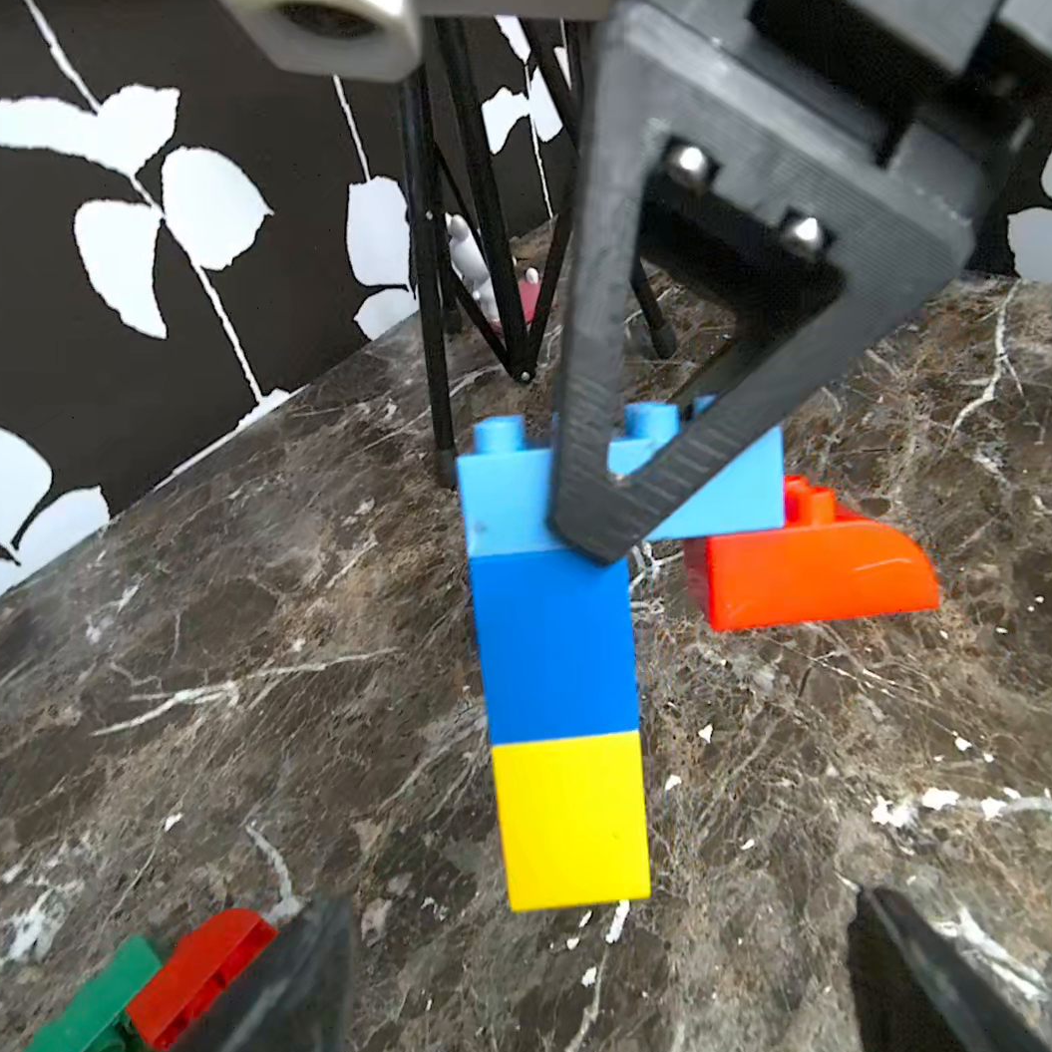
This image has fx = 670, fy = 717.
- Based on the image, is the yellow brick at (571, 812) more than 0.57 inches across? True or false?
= true
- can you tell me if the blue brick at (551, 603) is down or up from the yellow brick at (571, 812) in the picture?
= up
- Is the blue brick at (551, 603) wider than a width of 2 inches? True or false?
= false
